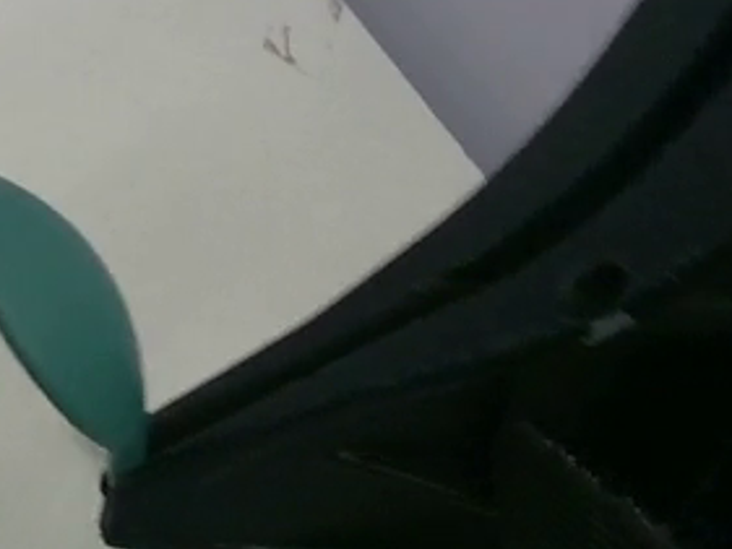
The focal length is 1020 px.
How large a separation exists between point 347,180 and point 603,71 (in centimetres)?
44.3

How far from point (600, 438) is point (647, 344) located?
0.022 metres

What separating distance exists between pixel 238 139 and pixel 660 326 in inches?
17.02

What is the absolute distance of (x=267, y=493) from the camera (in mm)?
152

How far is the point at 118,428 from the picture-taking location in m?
0.136

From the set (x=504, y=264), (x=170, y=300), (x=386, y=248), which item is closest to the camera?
(x=504, y=264)

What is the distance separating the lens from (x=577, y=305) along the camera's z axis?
0.441ft

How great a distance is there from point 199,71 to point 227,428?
43.1 cm

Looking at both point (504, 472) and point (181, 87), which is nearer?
point (504, 472)

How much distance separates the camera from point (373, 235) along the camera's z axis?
58.2 centimetres

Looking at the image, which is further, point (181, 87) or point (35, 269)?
point (181, 87)

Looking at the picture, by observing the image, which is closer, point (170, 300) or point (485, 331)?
point (485, 331)

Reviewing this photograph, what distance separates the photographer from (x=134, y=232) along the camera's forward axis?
46.1 cm

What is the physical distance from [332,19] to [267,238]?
209mm

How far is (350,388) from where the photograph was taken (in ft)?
0.471

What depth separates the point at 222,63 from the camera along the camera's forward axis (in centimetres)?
56.8

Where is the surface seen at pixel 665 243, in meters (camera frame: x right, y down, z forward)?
(0.036, -0.004, 0.129)

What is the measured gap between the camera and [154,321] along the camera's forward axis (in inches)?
17.45

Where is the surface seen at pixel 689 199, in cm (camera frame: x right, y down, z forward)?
(3.9, -0.9, 12.9)

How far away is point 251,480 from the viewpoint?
150 millimetres

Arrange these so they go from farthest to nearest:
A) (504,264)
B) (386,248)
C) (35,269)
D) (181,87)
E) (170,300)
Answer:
(386,248) > (181,87) > (170,300) > (504,264) > (35,269)

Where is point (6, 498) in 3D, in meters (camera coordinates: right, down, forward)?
(-0.131, 0.082, 0.354)

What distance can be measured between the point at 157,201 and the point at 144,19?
0.396 ft
